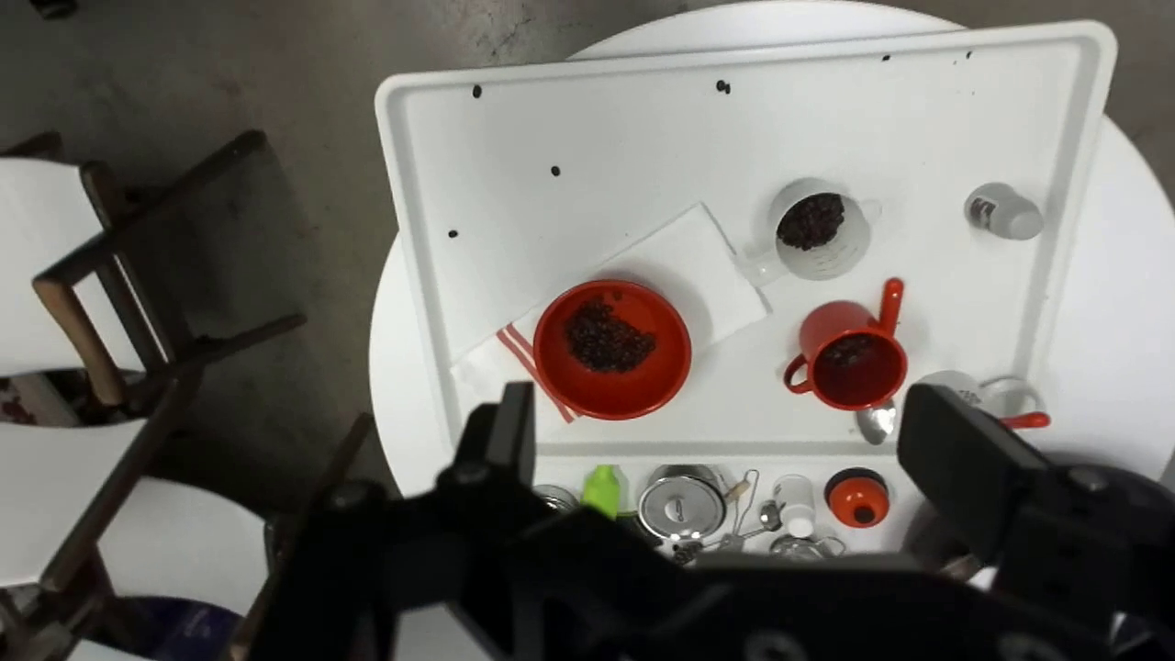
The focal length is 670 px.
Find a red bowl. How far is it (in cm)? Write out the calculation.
Pixel: (629, 390)
Edge pixels: (531, 350), (691, 350)
Size in pixels = 691 - 531 = 160 px
Physical size ≈ 16.8 cm
Depth = focal length · physical size / size in pixels = 670 · 16.8 / 160 = 70.3 cm
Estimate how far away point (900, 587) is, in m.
0.09
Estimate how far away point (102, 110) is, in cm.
147.6
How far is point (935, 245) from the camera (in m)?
0.67
